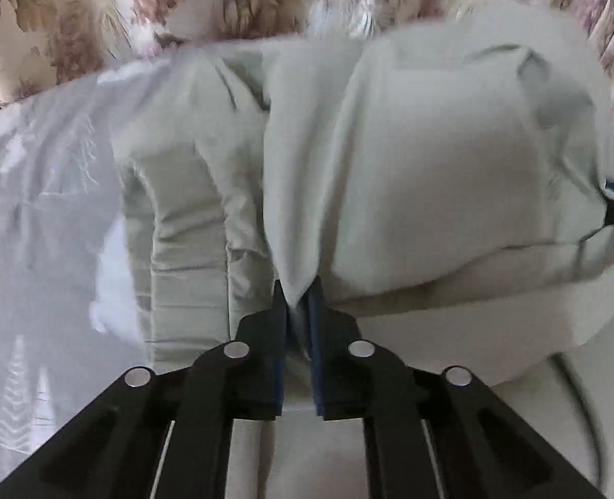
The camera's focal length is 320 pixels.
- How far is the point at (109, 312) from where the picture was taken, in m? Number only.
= 0.145
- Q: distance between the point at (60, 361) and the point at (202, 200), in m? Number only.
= 0.125
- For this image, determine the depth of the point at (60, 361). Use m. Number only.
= 0.128
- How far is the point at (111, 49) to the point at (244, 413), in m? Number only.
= 0.431
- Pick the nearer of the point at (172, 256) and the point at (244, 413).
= point at (244, 413)
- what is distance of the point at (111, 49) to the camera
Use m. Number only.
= 0.285
